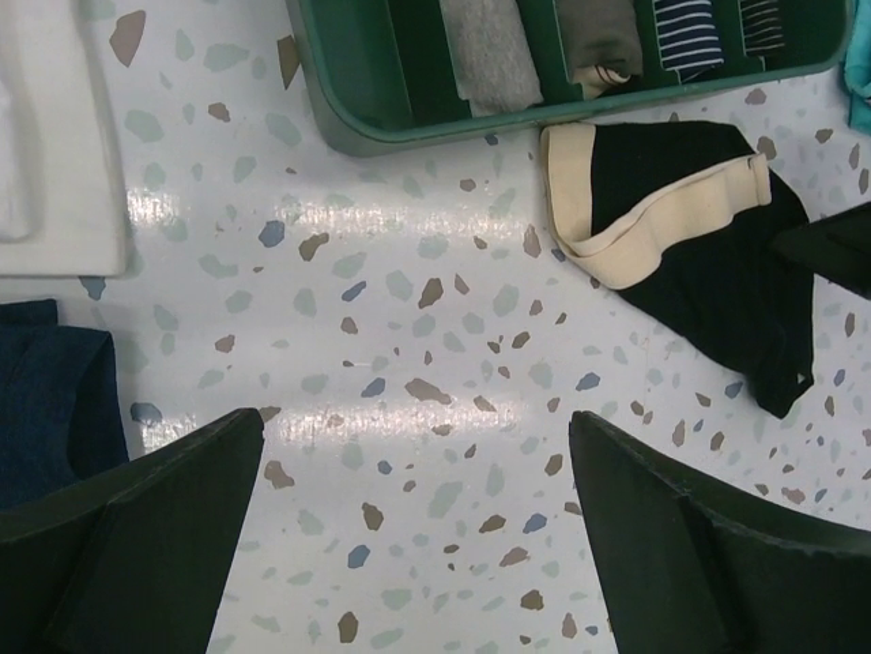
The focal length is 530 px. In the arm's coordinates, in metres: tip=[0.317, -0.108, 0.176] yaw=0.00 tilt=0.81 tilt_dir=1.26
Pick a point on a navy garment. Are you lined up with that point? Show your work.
Navy garment: at (690, 51)
Spot straight below the gripper: (335, 351)
Offset right in the picture: about 0.185 m
Offset up in the picture: about 0.168 m
Picture right, in the arm's axes = (cos(yaw), sin(yaw)) = (cos(0.00), sin(0.00)) = (1.000, 0.000)
Picture up, in the arm's axes = (-sin(yaw), cos(yaw)) = (0.000, 1.000)
Move = offset right * picture right + offset up * picture up = 0.185 * (1.000, 0.000) + 0.168 * (0.000, 1.000) = (0.185, 0.168) m
Target = tip + move = (0.317, -0.108) + (0.185, 0.168) = (0.502, 0.060) m
Distance to move = sqrt(0.185^2 + 0.168^2) = 0.250 m
Lined up (within 0.02 m)? 0.250 >= 0.02, so no
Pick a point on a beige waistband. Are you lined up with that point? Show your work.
Beige waistband: at (697, 205)
Spot straight below the gripper: (335, 351)
Offset right in the picture: about 0.240 m
Offset up in the picture: about 0.095 m
Picture right, in the arm's axes = (cos(yaw), sin(yaw)) = (cos(0.00), sin(0.00)) = (1.000, 0.000)
Picture up, in the arm's axes = (-sin(yaw), cos(yaw)) = (0.000, 1.000)
Move = offset right * picture right + offset up * picture up = 0.240 * (1.000, 0.000) + 0.095 * (0.000, 1.000) = (0.240, 0.095) m
Target = tip + move = (0.317, -0.108) + (0.240, 0.095) = (0.557, -0.013) m
Distance to move = sqrt(0.240^2 + 0.095^2) = 0.258 m
Lined up (within 0.02 m)? 0.258 >= 0.02, so no
